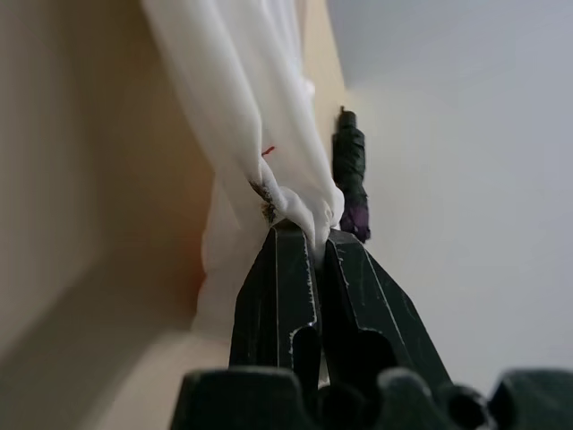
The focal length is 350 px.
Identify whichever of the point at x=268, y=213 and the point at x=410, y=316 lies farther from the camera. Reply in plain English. The point at x=268, y=213 is further.
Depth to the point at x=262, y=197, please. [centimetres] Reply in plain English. 8.3 cm.
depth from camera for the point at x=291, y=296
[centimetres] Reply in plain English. Depth: 6.2 cm.
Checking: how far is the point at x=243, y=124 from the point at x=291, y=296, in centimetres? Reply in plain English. Around 4.0 cm, point to point.
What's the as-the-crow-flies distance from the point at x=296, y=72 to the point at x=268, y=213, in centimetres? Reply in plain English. It comes to 3.8 cm.
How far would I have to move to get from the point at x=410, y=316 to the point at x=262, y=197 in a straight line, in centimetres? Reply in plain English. 4.1 cm or so.
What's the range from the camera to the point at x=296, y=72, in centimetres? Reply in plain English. I'd estimate 9.2 cm.
